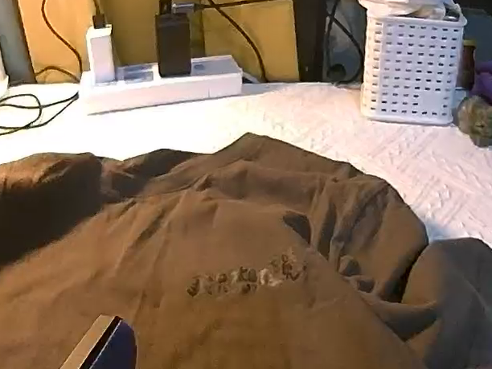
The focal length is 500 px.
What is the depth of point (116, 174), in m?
0.381
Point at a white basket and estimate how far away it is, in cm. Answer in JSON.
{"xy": [412, 56], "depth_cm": 47.3}
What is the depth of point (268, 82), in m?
0.593
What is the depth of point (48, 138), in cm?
46.0
